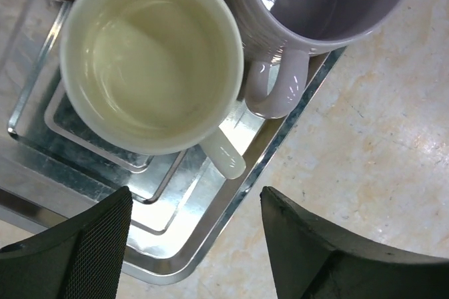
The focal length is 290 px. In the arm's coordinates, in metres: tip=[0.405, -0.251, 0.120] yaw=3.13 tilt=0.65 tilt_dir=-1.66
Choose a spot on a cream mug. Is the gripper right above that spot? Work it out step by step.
Cream mug: pixel (151, 48)
Where the gripper would land: (189, 154)
Error right in the image: about -0.029 m
Error up in the image: about 0.083 m
Image right, in the arm's axes = (cos(yaw), sin(yaw)) = (cos(3.13), sin(3.13)) = (-1.000, 0.012)
Image up, in the arm's axes = (-sin(yaw), cos(yaw)) = (-0.012, -1.000)
Move = error right * image right + error up * image up = -0.029 * (-1.000, 0.012) + 0.083 * (-0.012, -1.000) = (0.028, -0.083) m
Goal = tip + move = (0.405, -0.251) + (0.028, -0.083) = (0.433, -0.334) m
Length of the move = sqrt(0.028^2 + (-0.083)^2) = 0.088 m
Lined up (within 0.02 m)? 0.088 >= 0.02, so no
